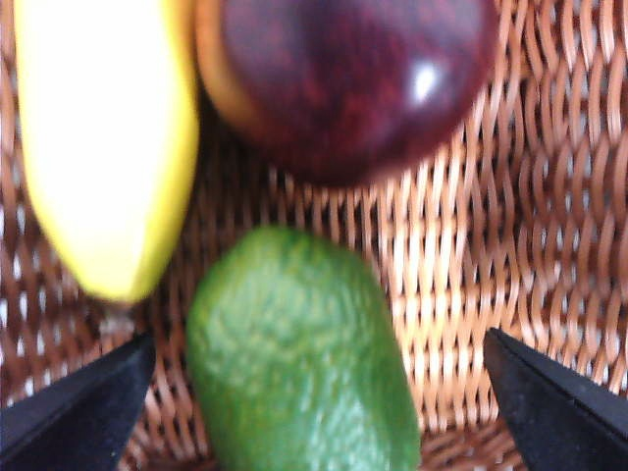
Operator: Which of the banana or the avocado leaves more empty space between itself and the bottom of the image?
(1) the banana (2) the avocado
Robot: (1)
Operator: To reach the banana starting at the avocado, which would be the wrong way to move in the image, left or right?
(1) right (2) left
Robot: (1)
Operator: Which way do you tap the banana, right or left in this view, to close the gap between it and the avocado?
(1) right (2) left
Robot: (1)
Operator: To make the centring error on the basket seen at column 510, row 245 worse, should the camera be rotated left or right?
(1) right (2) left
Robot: (2)
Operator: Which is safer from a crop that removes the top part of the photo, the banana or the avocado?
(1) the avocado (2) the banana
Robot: (1)
